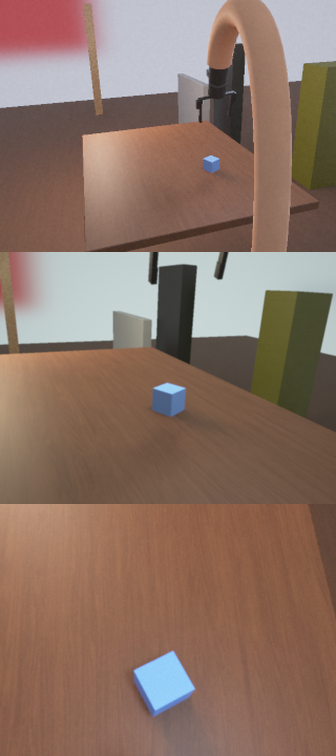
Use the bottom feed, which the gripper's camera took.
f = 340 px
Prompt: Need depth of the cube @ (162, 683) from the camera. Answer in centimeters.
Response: 34.9 centimeters

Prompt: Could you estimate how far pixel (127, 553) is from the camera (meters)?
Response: 0.458 meters

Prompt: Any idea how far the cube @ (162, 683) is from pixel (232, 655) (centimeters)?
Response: 11.1 centimeters

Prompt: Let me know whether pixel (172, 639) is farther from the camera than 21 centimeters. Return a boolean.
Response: true

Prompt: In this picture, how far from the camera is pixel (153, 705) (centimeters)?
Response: 34.0 centimeters

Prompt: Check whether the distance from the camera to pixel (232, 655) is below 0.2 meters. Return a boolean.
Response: false

